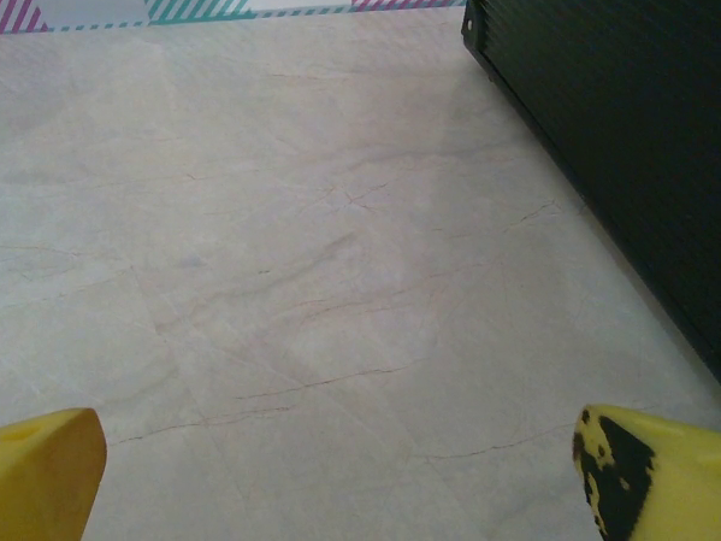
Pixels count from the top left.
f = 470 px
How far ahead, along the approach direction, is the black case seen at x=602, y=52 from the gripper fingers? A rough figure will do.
14 centimetres.
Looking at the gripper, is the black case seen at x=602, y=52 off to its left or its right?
Right.
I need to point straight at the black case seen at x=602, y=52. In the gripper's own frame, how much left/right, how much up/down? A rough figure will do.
Right: 11 centimetres, then up: 6 centimetres.
